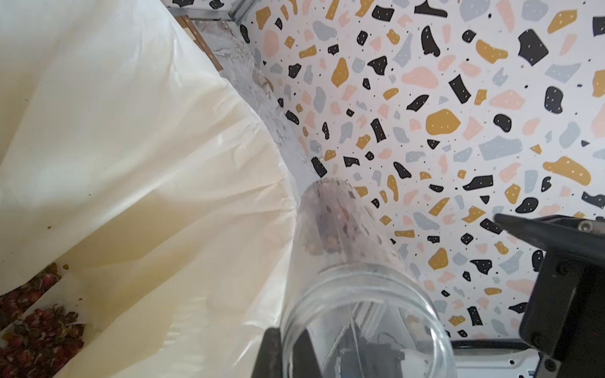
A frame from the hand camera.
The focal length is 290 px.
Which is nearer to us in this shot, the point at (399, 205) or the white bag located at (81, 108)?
white bag located at (81, 108)
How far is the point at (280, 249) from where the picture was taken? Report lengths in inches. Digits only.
7.7
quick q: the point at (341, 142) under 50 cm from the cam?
no
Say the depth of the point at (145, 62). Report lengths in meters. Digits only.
0.178
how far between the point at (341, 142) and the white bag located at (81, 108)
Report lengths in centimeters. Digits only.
61.2
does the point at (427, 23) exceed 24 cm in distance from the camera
yes
